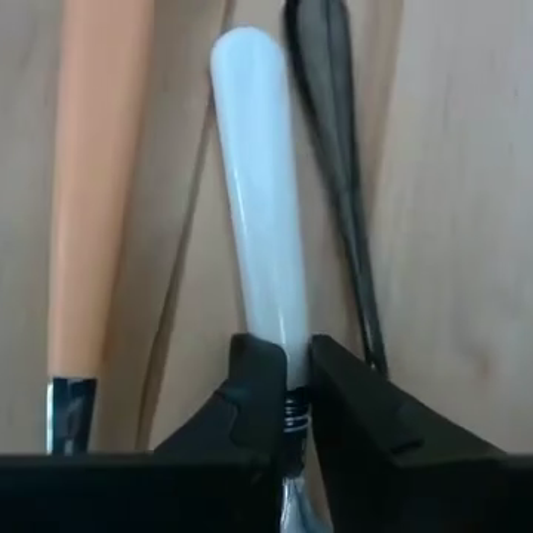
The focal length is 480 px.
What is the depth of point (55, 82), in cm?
10.9
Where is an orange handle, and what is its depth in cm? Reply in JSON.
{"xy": [108, 24], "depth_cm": 10.1}
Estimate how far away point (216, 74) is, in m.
0.112
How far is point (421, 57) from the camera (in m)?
0.124
